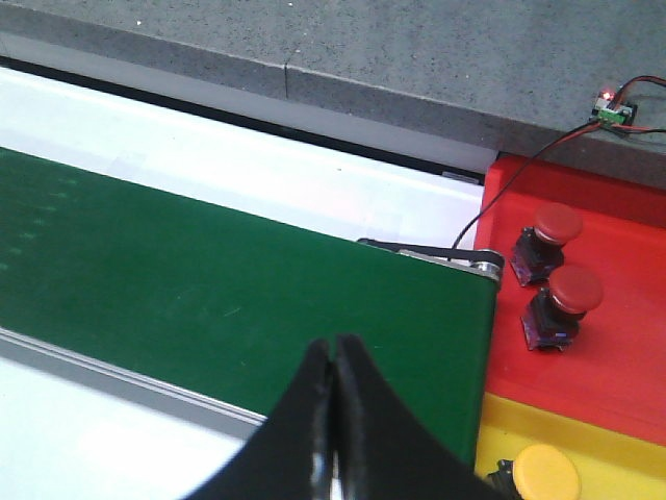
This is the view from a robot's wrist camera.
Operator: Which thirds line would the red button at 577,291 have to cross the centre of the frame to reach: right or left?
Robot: left
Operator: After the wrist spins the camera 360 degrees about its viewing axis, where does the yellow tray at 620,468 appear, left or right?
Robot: right
